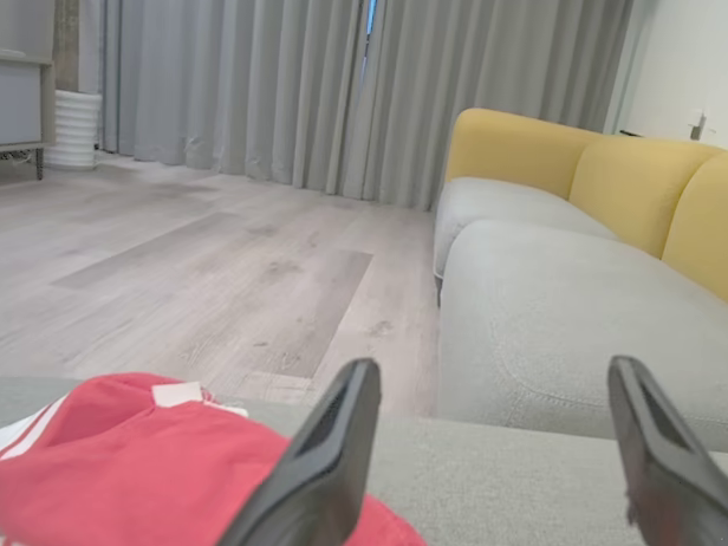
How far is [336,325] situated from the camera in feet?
5.262

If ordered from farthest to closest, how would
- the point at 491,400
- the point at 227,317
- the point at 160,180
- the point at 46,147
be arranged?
the point at 160,180, the point at 46,147, the point at 227,317, the point at 491,400

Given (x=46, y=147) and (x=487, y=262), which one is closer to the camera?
(x=487, y=262)

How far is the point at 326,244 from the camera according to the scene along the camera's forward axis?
8.056 ft

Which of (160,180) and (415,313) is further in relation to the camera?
(160,180)

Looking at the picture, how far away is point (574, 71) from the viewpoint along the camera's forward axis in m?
3.430

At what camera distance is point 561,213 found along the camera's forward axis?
1979mm

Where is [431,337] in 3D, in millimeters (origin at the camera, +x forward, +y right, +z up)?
(1617, 189, -181)

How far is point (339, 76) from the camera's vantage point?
3611mm

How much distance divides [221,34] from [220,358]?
279.9 centimetres

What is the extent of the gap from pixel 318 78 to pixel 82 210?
1.698 meters

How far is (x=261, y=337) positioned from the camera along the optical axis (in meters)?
1.484

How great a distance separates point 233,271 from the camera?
196.5 cm

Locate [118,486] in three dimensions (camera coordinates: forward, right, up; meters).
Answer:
(0.240, -0.094, -0.084)

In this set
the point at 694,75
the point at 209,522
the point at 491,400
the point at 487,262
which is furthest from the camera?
the point at 694,75

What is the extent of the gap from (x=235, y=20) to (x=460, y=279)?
2.968m

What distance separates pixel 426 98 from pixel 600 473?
3.424 m

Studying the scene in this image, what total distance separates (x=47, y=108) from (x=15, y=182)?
339mm

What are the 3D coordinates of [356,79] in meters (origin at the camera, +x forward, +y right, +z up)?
(3.604, -0.027, 1.128)

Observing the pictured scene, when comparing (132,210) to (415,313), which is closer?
(415,313)

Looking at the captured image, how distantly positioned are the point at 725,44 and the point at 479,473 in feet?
7.648

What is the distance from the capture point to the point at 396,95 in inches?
141.43

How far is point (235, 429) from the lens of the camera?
0.282 meters
